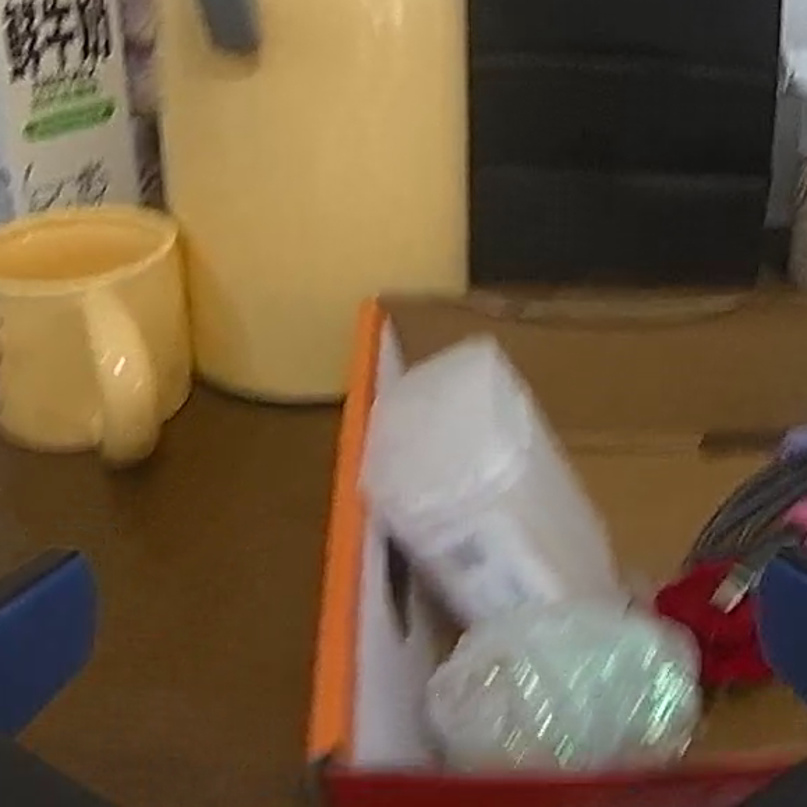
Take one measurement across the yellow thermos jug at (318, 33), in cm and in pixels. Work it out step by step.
True span ≈ 13.2 cm
Edge pixels: (157, 37), (464, 31)
Apparent span = √((464 - 157)² + (37 - 31)²) = 307 px
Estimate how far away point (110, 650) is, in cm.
31.6
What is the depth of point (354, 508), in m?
0.269
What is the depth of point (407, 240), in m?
0.454
